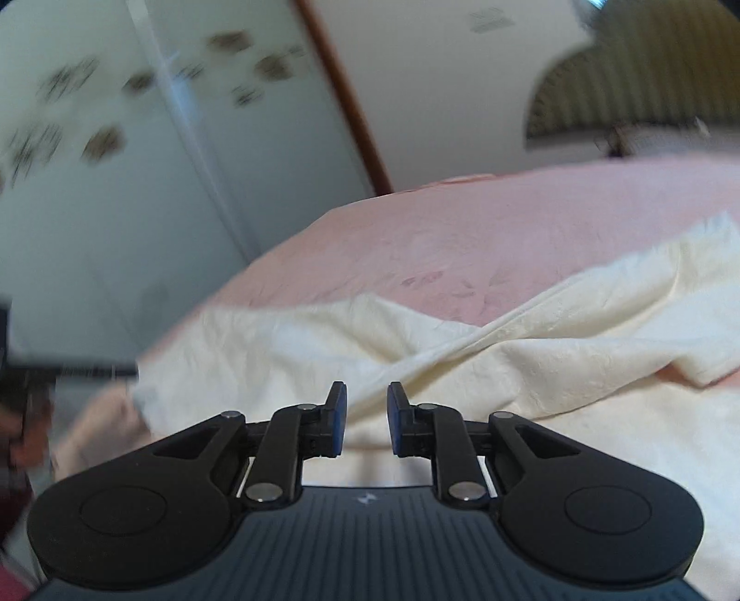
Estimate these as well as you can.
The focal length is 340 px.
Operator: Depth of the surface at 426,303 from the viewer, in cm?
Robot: 38.2cm
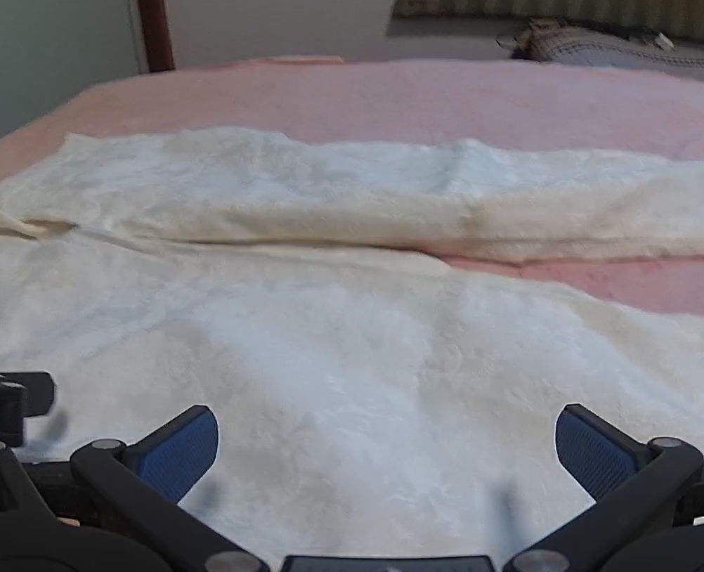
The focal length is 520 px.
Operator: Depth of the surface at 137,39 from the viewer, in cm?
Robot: 144.9cm
